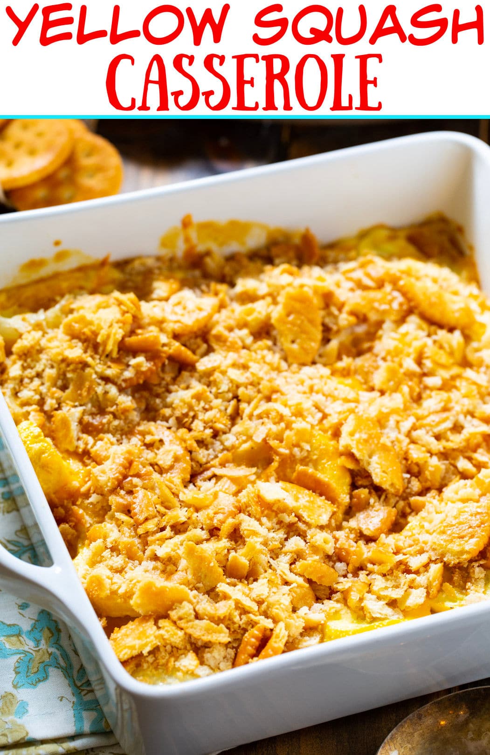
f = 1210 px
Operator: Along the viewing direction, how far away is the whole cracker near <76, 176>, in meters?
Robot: 0.493m
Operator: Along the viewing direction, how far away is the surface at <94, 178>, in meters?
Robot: 0.490m
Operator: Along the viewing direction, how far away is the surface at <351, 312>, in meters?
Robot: 0.421m
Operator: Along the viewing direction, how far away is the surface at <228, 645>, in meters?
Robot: 0.355m
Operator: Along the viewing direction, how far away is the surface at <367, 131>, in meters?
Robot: 0.529m
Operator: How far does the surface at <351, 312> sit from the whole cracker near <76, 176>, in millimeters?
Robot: 140mm
